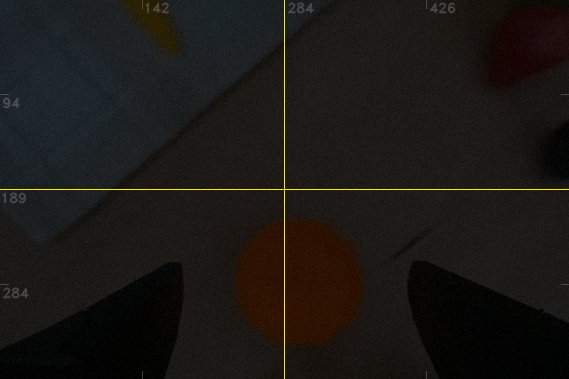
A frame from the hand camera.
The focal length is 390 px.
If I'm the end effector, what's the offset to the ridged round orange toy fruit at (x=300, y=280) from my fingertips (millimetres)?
7 millimeters to the right, then 14 millimeters down, then 23 millimeters forward
